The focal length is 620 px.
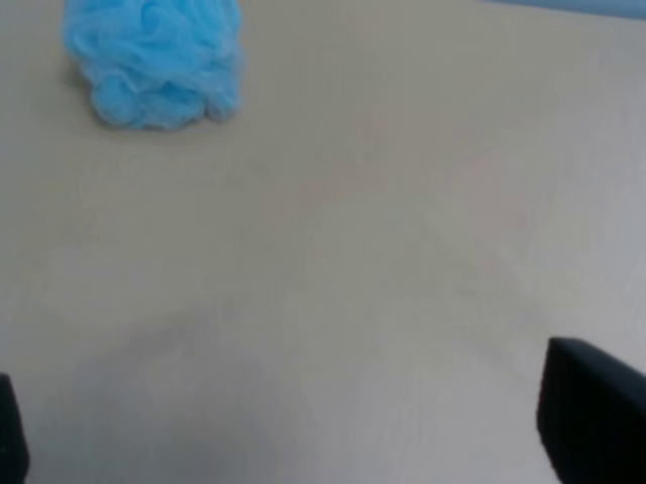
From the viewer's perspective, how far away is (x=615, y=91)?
0.530 m

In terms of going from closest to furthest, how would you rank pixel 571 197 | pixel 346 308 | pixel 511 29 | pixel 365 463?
1. pixel 365 463
2. pixel 346 308
3. pixel 571 197
4. pixel 511 29

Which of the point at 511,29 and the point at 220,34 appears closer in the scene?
the point at 220,34

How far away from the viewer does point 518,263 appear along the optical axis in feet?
1.419

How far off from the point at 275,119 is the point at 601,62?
29.3 centimetres

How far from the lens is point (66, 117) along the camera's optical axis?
520 mm

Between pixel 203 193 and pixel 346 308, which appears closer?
pixel 346 308

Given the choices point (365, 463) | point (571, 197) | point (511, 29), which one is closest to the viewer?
point (365, 463)

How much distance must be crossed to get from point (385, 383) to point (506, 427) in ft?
0.245

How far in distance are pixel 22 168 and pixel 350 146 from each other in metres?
0.257

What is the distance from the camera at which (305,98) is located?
0.531 meters

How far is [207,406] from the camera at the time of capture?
37.6 centimetres

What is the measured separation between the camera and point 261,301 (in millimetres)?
418

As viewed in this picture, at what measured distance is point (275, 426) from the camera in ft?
1.212

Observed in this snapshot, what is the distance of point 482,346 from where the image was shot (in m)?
0.397

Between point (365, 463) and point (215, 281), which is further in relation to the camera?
point (215, 281)

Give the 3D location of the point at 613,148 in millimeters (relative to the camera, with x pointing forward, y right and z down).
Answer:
(493, 224, -84)

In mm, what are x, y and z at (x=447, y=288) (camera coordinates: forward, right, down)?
(422, 81, 23)

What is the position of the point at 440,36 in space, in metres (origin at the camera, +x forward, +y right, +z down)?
(0.575, 0.103, -0.201)

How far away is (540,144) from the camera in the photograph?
49.7cm

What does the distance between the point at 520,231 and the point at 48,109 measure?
39.5 cm

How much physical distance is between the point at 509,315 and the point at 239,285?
18.2 cm

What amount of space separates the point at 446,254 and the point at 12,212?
0.320 meters
